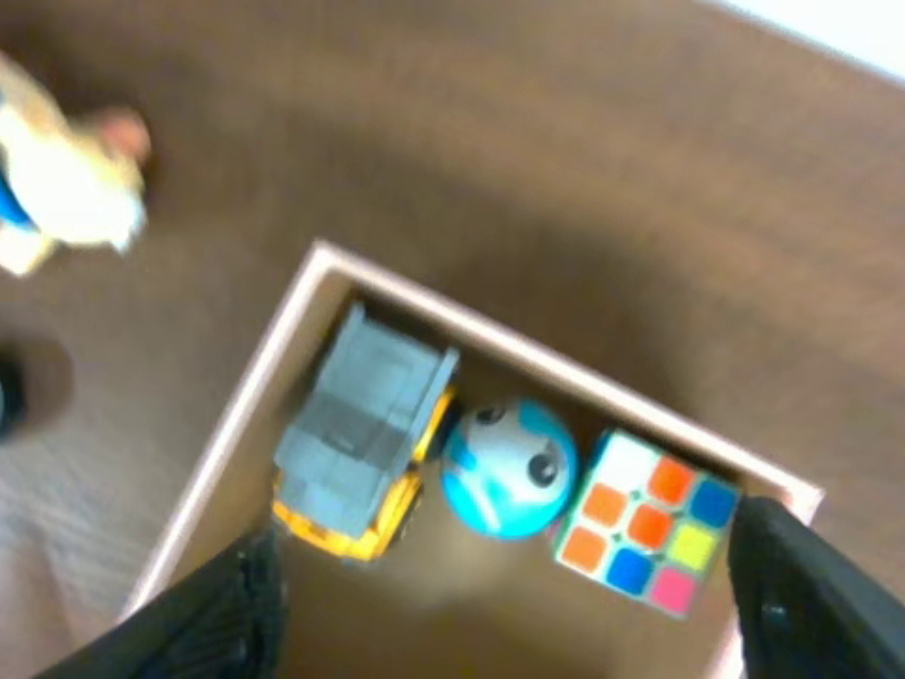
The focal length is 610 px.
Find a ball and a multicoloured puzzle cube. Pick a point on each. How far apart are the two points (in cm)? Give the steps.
Ball: pixel (511, 449), depth ≈ 24.7 cm
Multicoloured puzzle cube: pixel (651, 515), depth ≈ 24.1 cm
Offset across the image ≈ 6.0 cm
Depth offset = 24.7 - 24.1 = 0.6 cm
Distance = √(offset across the image² + depth offset²) = √(6.0² + 0.6²) = 6.0 cm
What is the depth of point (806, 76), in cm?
31.9
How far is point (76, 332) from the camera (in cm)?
31.7
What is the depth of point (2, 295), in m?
0.32
